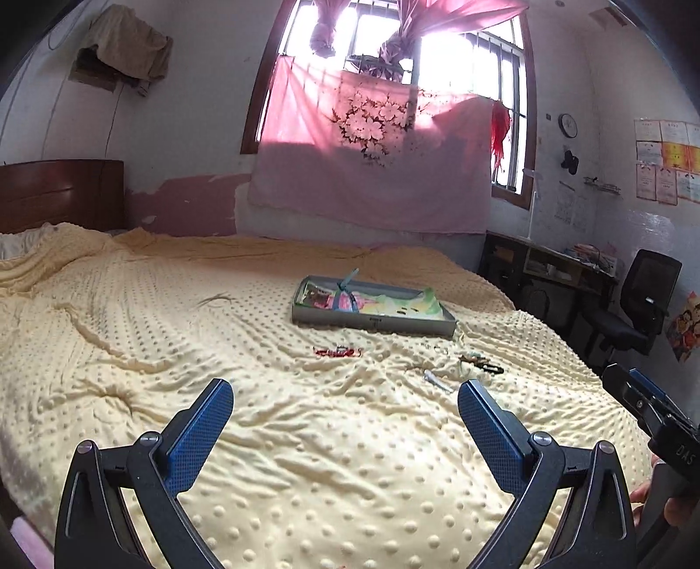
- What's the range from the camera to the yellow blanket at 306,460?
- roughly 21.7 centimetres
- What's the range from the camera to the spot at 294,194?
- roughly 131.9 centimetres
- What's the range from the camera to the spot at 290,479?
- roughly 19.6 centimetres
- What's the range from the camera to the spot at 474,113?
- roughly 117.0 centimetres
